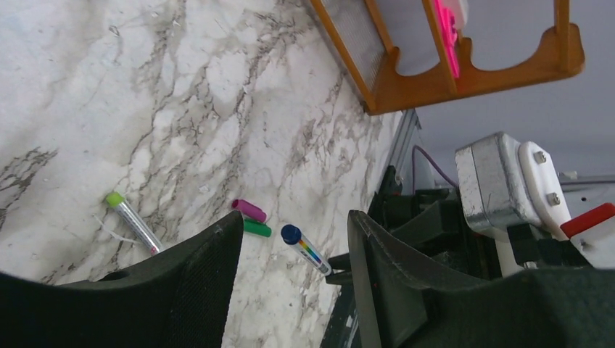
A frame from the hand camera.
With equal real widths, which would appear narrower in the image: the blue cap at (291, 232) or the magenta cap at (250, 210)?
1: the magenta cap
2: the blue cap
1
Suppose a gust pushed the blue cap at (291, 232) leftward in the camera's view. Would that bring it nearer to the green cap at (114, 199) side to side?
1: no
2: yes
2
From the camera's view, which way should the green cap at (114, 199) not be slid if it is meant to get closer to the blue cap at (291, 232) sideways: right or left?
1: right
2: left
2
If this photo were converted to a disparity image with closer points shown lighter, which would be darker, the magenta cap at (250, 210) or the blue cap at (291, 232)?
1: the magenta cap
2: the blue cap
1
